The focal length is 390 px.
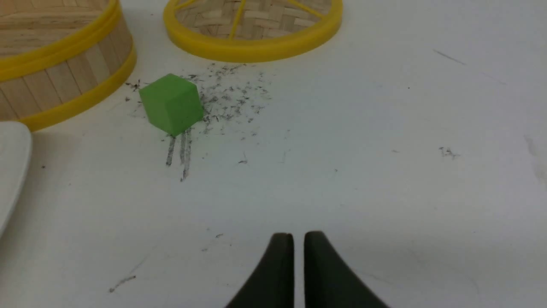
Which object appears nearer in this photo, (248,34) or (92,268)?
(92,268)

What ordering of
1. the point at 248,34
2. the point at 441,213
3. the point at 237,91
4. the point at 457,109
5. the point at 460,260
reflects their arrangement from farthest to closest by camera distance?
the point at 248,34, the point at 237,91, the point at 457,109, the point at 441,213, the point at 460,260

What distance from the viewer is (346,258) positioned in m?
0.243

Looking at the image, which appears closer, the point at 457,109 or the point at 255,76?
the point at 457,109

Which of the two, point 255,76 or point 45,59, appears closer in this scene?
point 45,59

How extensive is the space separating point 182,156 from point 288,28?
0.201 m

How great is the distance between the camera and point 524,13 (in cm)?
47.4

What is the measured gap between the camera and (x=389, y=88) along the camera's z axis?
1.219 feet

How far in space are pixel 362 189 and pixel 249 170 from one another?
0.087 meters

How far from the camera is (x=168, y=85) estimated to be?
1.067 ft

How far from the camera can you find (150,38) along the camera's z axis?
1.520 ft

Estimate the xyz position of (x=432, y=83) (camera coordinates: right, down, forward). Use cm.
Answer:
(14.5, -7.5, 37.5)

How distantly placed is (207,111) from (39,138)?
0.145 m

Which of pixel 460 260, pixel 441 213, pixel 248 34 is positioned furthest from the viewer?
pixel 248 34

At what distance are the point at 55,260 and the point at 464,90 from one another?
360 mm

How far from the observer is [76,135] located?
33.8cm

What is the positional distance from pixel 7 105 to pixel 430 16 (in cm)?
45.9

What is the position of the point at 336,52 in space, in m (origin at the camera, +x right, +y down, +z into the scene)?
(0.060, -0.119, 0.425)

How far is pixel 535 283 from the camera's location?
227 millimetres

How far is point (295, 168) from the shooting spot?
0.300 m

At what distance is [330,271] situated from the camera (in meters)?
0.090

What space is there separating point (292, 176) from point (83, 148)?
0.178m

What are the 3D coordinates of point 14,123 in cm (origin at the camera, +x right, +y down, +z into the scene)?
(-20.9, -2.9, 30.5)
